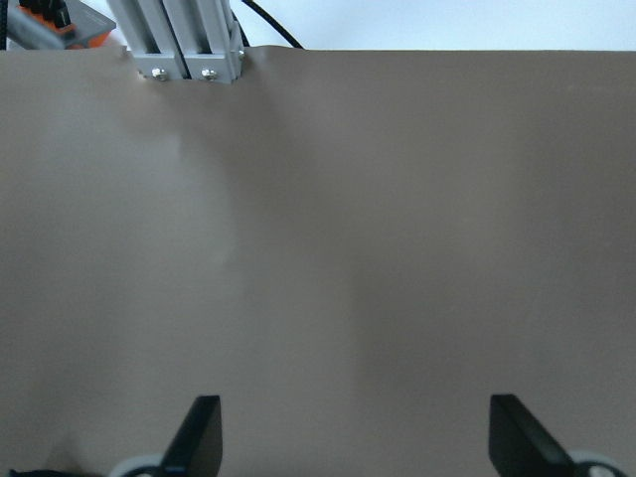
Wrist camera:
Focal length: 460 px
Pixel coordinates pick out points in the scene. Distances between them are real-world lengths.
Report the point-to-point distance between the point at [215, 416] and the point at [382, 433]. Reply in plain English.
Between the point at [215, 416] and the point at [382, 433], the distance is 11.6cm.
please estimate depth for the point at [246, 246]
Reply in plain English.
From the look of it, the point at [246, 246] is 26.7cm from the camera.
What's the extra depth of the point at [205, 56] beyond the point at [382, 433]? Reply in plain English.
Measured from the camera, the point at [205, 56] sits behind the point at [382, 433] by 9.3cm.
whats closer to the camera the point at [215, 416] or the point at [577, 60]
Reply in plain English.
Out of the point at [215, 416] and the point at [577, 60], closest to the camera is the point at [215, 416].
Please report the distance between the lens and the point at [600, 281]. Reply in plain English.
Looking through the camera, the point at [600, 281] is about 25.7cm away.
